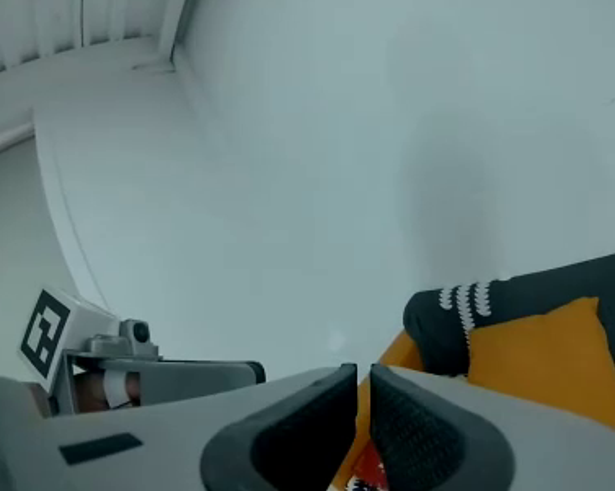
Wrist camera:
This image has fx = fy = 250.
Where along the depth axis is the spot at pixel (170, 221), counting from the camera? 132.7 cm
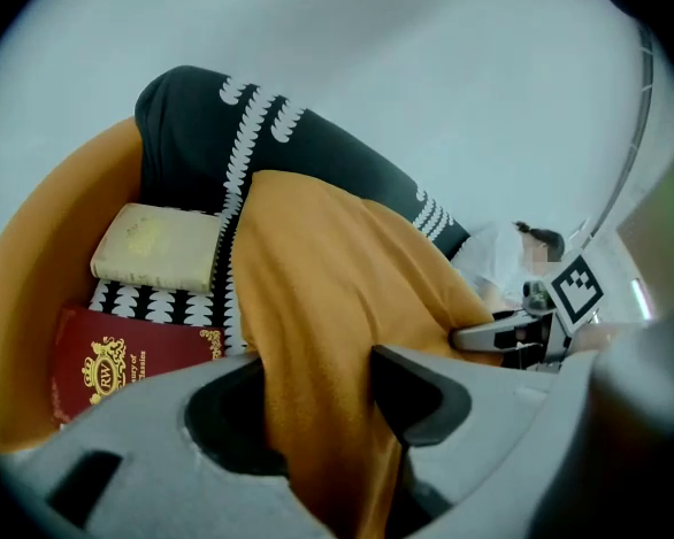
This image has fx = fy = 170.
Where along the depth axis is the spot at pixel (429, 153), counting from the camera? 44.9 cm
